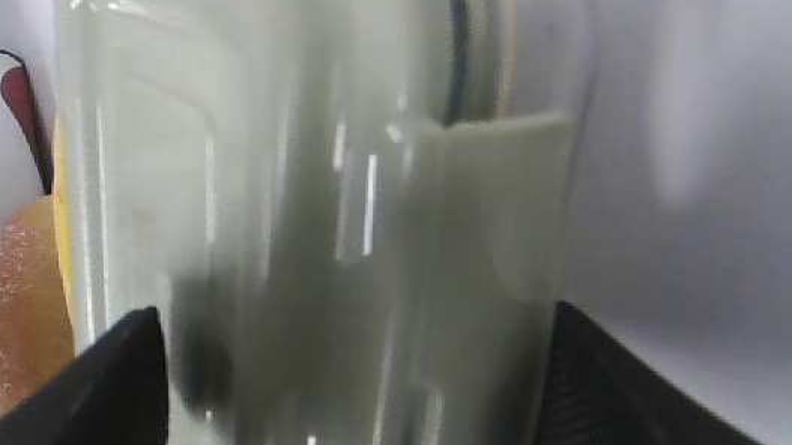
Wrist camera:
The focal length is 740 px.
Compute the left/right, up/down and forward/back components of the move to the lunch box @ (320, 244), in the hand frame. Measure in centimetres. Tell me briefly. Go 0.3 cm left, 3.3 cm up and 2.3 cm back.
